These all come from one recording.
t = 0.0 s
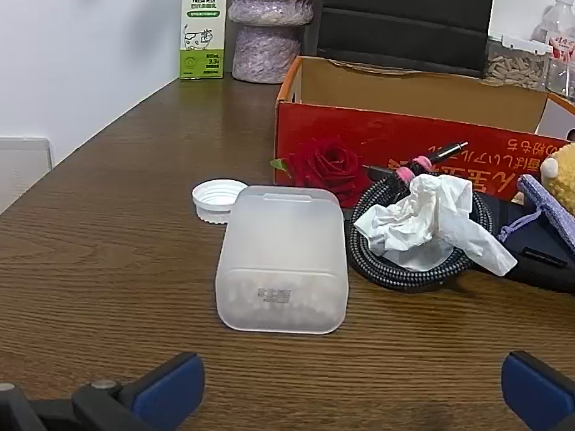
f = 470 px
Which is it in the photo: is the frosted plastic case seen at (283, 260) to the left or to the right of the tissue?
Left.

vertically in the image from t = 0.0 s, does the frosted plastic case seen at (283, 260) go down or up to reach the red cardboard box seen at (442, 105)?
Up.

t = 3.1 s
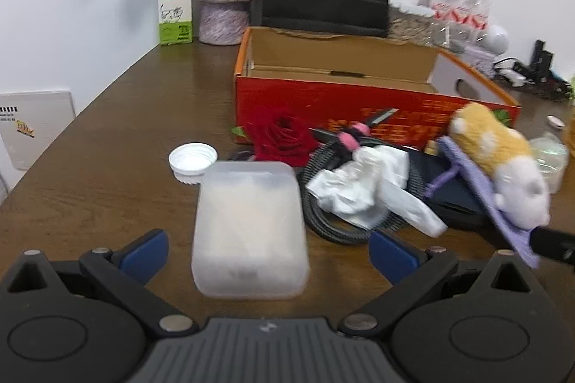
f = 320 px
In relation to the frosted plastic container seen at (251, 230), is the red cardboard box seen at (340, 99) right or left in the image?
Right.

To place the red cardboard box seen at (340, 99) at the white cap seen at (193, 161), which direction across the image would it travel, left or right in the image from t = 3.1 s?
Left.

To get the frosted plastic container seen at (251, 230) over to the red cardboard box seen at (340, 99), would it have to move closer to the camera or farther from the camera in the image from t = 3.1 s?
Farther.

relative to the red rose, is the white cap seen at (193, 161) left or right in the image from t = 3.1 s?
Left.

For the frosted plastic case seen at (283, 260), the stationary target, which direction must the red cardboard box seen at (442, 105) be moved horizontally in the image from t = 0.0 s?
Left.

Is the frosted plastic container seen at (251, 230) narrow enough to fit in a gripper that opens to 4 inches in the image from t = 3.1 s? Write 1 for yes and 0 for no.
1

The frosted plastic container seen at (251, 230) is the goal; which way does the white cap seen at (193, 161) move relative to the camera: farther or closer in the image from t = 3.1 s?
Closer.

